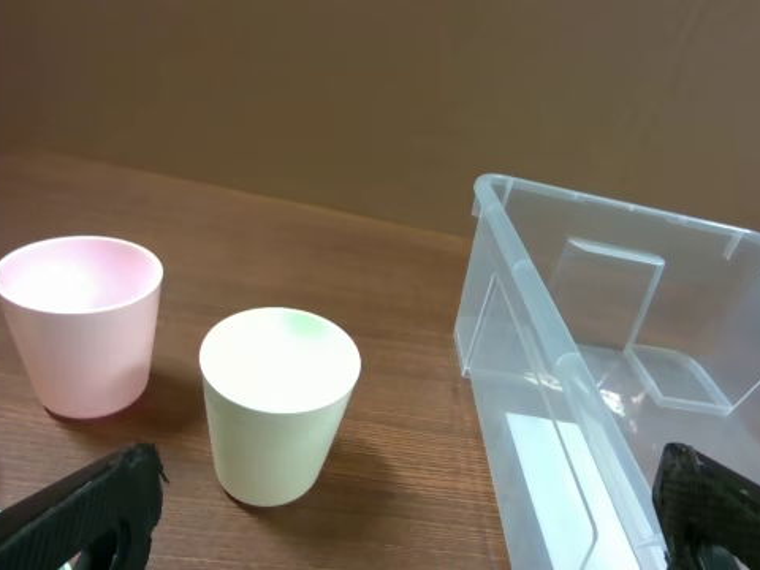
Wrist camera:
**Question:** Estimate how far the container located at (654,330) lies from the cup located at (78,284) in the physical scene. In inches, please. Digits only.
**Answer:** 18.1

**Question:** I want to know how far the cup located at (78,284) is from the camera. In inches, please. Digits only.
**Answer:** 11.9

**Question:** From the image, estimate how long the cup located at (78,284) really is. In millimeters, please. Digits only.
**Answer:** 102

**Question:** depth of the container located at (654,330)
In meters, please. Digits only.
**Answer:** 0.476

